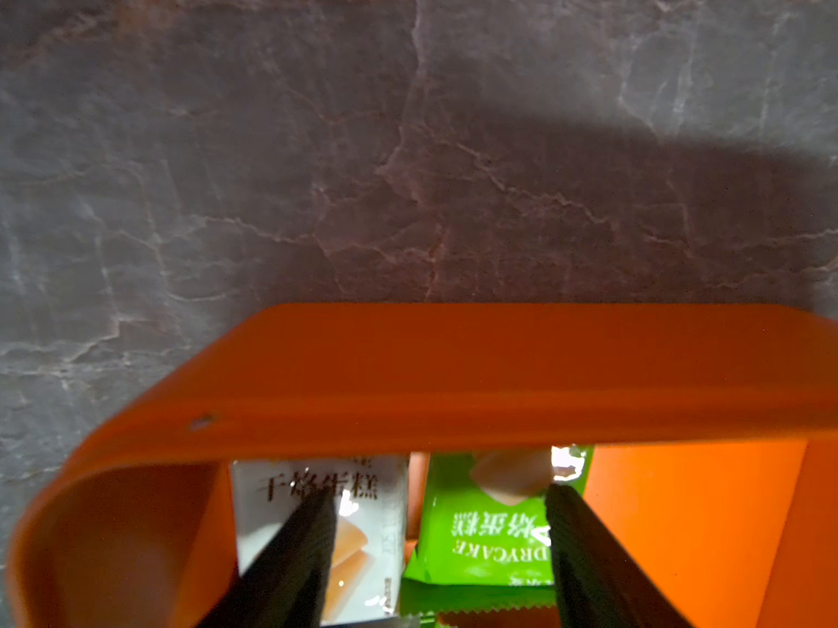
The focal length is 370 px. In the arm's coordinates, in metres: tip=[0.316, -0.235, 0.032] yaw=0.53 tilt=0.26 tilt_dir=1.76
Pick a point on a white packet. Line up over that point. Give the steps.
White packet: pixel (370, 483)
Spot straight below the gripper: (441, 494)
Error right in the picture ≈ -0.018 m
Error up in the picture ≈ 0.006 m
Picture right, in the arm's axes = (cos(yaw), sin(yaw)) = (cos(0.53), sin(0.53)) = (0.863, 0.506)
Picture up, in the arm's axes = (-sin(yaw), cos(yaw)) = (-0.506, 0.863)
Move = error right × picture right + error up × picture up = -0.018 × (0.863, 0.506) + 0.006 × (-0.506, 0.863) = (-0.019, -0.004) m
Goal = tip + move = (0.316, -0.235) + (-0.019, -0.004) = (0.297, -0.239) m
Length of the move = √((-0.019)² + (-0.004)²) = 0.019 m
Lined up to begin with (within 0.02 m)? 0.019 < 0.02, so yes
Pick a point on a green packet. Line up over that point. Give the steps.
Green packet: pixel (483, 528)
Spot straight below the gripper: (441, 494)
Error right in the picture ≈ 0.012 m
Error up in the picture ≈ -0.012 m
Picture right, in the arm's axes = (cos(yaw), sin(yaw)) = (cos(0.53), sin(0.53)) = (0.863, 0.506)
Picture up, in the arm's axes = (-sin(yaw), cos(yaw)) = (-0.506, 0.863)
Move = error right × picture right + error up × picture up = 0.012 × (0.863, 0.506) + (-0.012) × (-0.506, 0.863) = (0.016, -0.004) m
Goal = tip + move = (0.316, -0.235) + (0.016, -0.004) = (0.332, -0.239) m
Length of the move = √(0.016² + (-0.004)²) = 0.016 m
Lined up to begin with (within 0.02 m)? 0.016 < 0.02, so yes
